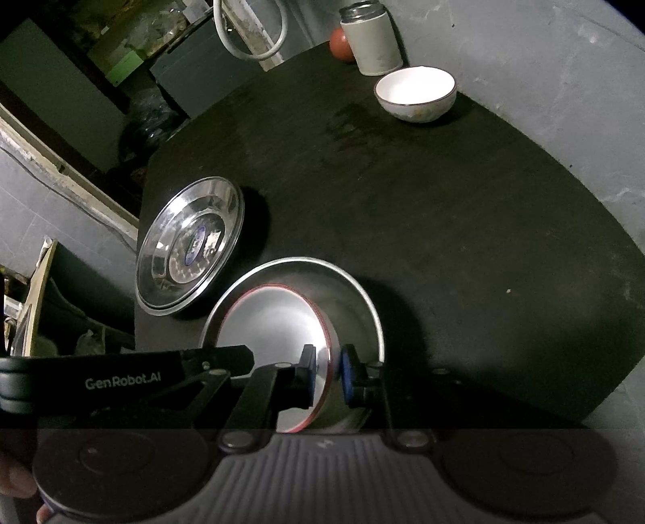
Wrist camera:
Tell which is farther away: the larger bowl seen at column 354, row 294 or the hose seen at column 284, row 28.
It would be the hose.

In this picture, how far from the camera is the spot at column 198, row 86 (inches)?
It's roughly 34.8 inches from the lens.

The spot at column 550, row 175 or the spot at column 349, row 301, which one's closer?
I'd say the spot at column 349, row 301.

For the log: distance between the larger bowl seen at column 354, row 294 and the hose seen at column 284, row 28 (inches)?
Best guess: 28.6 inches.

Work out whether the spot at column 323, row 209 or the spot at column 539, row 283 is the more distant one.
the spot at column 323, row 209

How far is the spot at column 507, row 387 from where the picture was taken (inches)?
6.0 inches from the camera.

